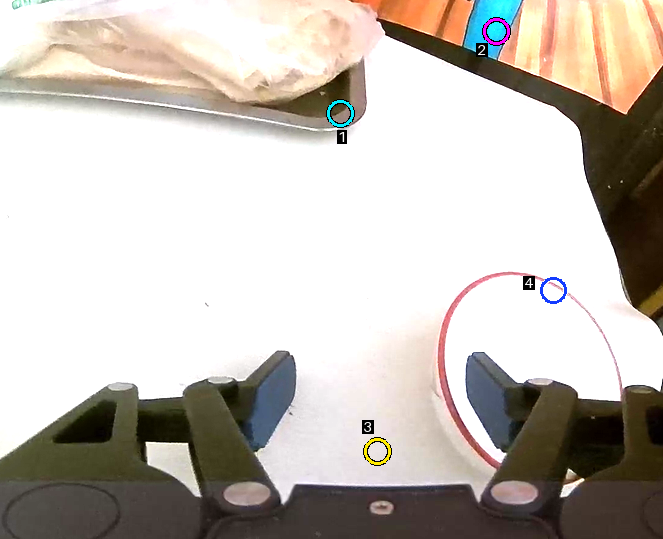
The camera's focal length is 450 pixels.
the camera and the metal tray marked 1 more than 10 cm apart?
yes
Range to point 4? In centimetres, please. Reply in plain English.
The depth is 17.7 cm.
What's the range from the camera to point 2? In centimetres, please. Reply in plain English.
About 59.7 cm from the camera.
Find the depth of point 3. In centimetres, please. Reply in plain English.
Looks like 16.3 cm.
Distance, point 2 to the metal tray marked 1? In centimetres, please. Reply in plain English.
About 49.5 cm, straight-line.
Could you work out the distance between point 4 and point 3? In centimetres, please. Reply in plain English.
Close to 9.8 cm.
